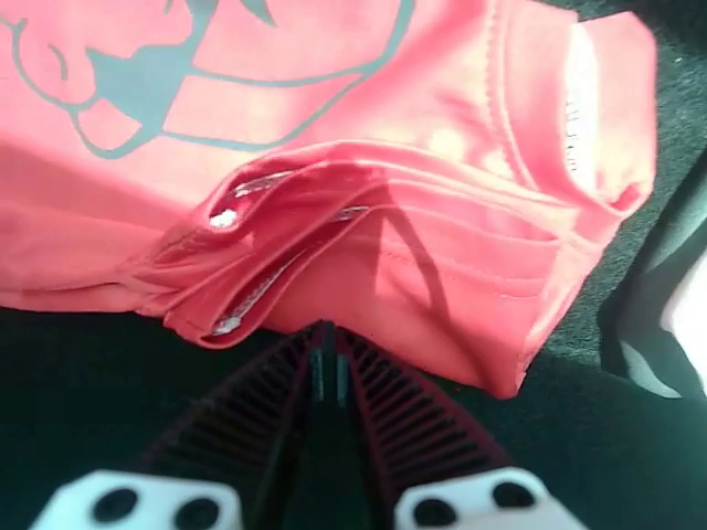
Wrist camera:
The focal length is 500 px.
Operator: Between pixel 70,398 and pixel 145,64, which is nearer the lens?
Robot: pixel 145,64
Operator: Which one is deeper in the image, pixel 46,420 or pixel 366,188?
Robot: pixel 46,420
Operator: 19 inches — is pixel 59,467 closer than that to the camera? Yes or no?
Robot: Yes
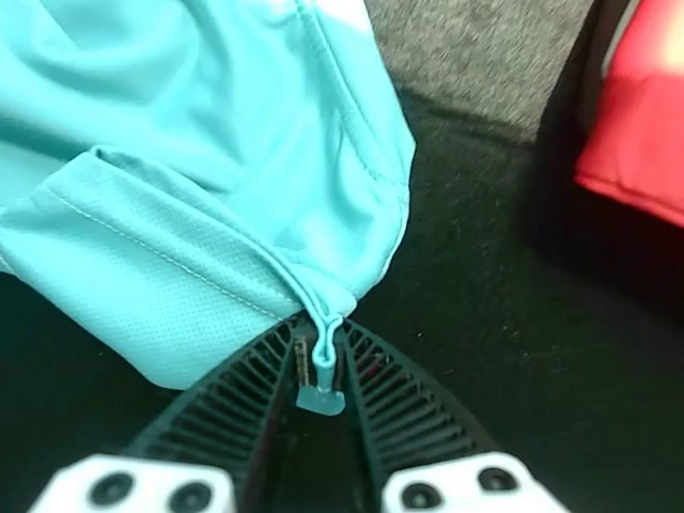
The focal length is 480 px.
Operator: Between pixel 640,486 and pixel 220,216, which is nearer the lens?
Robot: pixel 220,216
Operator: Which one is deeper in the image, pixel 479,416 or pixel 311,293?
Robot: pixel 479,416
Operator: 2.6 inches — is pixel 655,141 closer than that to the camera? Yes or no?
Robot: No
